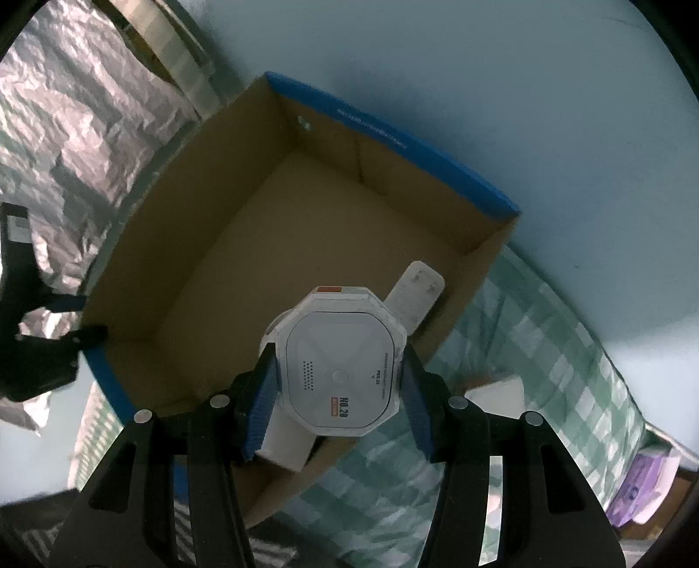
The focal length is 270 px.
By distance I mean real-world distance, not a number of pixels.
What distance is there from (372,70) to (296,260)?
0.19 meters

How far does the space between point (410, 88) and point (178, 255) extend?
26.2 centimetres

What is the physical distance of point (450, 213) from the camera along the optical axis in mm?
188

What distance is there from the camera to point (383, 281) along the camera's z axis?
244 millimetres

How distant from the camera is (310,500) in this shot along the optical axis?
0.710 feet

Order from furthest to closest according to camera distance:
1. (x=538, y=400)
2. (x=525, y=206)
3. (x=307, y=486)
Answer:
(x=538, y=400)
(x=525, y=206)
(x=307, y=486)

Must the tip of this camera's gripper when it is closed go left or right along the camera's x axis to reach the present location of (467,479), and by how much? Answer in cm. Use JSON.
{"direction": "right", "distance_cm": 2.8}

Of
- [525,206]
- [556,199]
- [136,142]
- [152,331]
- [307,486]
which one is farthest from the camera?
[136,142]

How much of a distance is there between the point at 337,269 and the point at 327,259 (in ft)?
0.05

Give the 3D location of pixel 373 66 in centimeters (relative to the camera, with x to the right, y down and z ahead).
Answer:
(2.8, -17.9, 16.7)

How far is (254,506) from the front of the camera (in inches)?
6.25

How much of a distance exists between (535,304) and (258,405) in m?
0.27

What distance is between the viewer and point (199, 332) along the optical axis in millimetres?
257

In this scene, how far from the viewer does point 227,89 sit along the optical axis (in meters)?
0.36

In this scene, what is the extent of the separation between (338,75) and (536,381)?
1.194ft

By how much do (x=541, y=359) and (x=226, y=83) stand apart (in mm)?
608

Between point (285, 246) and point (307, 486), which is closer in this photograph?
point (307, 486)

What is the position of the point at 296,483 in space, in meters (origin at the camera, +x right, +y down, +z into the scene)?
(-0.028, 0.132, 0.142)

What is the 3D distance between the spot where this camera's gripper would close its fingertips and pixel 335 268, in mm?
132

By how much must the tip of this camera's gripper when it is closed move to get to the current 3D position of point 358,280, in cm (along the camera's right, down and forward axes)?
(1.7, -4.0, 11.7)

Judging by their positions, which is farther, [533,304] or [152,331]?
[152,331]

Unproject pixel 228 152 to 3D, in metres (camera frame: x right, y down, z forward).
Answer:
(-0.100, -0.119, 0.207)

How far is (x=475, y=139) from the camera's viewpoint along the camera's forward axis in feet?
0.55

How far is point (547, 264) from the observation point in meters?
0.21

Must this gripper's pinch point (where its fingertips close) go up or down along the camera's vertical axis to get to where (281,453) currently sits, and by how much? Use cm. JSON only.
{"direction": "down", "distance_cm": 8.7}

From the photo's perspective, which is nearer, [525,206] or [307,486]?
[307,486]

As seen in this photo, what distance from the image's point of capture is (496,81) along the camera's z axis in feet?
0.35
